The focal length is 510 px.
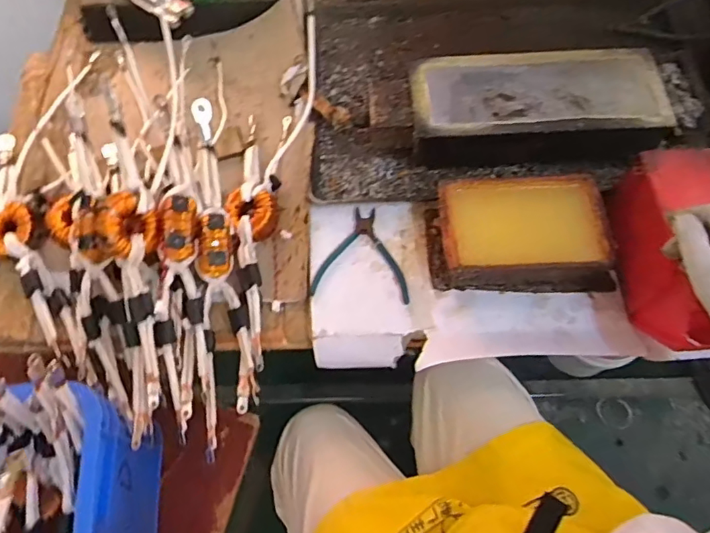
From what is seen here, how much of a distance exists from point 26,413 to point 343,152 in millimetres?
522

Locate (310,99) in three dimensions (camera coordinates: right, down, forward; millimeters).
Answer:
(-67, -254, 783)

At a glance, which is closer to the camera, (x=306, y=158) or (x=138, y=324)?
(x=138, y=324)

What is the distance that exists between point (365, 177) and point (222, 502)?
49.4 centimetres

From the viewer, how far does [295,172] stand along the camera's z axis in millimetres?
752

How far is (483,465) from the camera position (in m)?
0.608

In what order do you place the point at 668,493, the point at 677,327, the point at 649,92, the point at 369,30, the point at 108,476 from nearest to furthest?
the point at 108,476 → the point at 677,327 → the point at 649,92 → the point at 369,30 → the point at 668,493

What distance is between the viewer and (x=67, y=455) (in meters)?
0.577

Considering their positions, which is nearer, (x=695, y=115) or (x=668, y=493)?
(x=695, y=115)

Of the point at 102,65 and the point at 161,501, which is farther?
the point at 102,65

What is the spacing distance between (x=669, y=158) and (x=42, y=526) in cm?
86.7

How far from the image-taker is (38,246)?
720 mm

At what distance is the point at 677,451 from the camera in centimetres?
130.8

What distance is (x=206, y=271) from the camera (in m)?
0.672

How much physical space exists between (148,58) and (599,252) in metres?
0.796

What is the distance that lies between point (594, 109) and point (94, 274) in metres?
0.697

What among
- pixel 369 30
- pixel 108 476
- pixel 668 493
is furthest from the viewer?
pixel 668 493

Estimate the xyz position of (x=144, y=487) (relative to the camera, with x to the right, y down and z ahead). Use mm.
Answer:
(-272, 286, 666)

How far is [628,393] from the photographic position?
52.28 inches

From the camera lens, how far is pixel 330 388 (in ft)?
4.405

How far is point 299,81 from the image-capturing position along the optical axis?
2.595 ft

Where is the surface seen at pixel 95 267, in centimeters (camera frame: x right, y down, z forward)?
(-33.9, 0.1, 67.0)

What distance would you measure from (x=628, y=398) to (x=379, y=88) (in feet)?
3.532
